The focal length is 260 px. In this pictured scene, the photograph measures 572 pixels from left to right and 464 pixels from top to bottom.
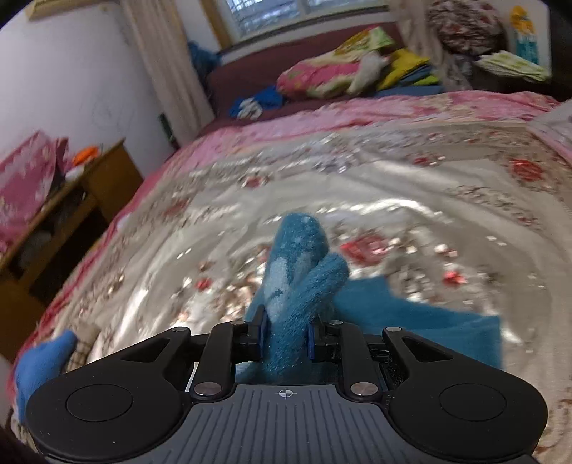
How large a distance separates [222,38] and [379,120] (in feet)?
6.209

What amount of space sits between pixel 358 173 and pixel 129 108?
7.125ft

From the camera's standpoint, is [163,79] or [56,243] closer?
[56,243]

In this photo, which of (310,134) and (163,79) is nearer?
(310,134)

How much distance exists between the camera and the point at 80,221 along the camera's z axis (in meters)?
1.059

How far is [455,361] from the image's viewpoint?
60 mm

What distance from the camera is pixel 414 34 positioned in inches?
47.15

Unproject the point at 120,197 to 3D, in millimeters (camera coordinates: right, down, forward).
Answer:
(-947, -283, 1290)

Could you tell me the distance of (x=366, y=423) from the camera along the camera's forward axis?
0.045 metres

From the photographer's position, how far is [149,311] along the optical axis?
1.478 feet

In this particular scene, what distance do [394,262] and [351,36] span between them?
1.787 metres

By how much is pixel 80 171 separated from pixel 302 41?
169.3 centimetres

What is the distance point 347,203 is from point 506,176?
364mm

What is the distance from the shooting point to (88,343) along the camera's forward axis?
42.3cm

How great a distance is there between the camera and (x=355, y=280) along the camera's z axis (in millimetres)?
364

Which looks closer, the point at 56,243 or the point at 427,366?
the point at 427,366

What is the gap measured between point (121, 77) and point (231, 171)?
1922 mm

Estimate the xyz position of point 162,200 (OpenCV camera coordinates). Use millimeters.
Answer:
(-430, -160, 843)

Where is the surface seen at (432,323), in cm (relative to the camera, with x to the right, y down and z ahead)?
(16.7, 8.7, 26.6)

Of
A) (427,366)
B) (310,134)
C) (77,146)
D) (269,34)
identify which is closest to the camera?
(427,366)

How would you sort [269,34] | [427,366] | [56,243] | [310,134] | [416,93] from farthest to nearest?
[269,34] > [416,93] > [56,243] > [310,134] > [427,366]

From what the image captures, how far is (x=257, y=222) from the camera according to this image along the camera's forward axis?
54.4 centimetres

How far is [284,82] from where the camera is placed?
1489 millimetres
